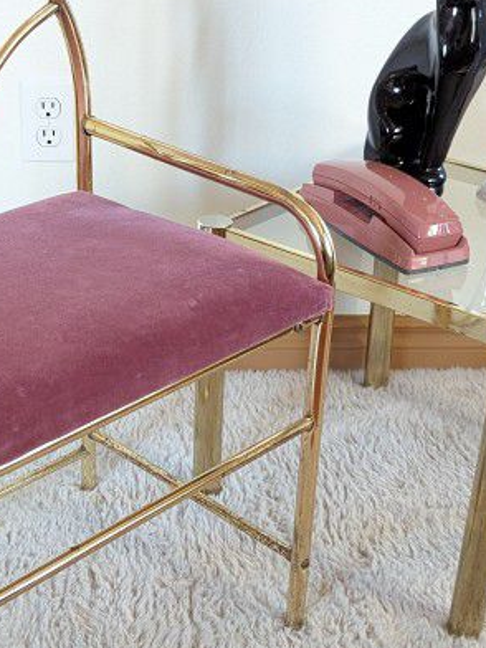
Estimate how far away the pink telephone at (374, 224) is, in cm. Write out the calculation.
Opposite edges: (311, 174), (468, 259)
Actual size across the line of sight ~ 20.6 cm
Size in pixels = sqrt((468 - 311)**2 + (259 - 174)**2) = 179 px
Focal length ~ 1170 px
Depth = focal length * actual size / size in pixels = 1170 * 20.6 / 179 = 134.6 cm
